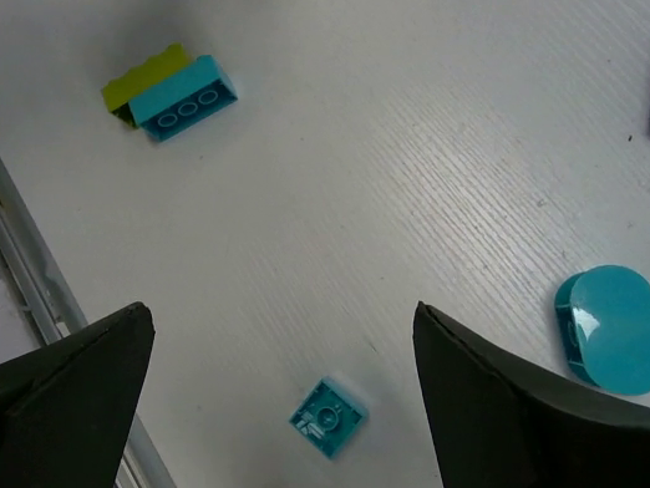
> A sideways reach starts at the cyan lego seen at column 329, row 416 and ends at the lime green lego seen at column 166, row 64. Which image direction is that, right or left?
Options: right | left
left
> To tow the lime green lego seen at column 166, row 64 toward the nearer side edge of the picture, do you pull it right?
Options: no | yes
no
